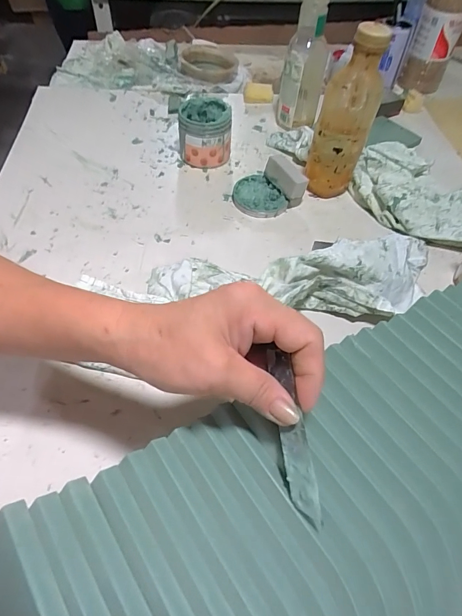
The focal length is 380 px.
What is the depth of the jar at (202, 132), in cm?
59.8
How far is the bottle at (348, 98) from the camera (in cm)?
50.8
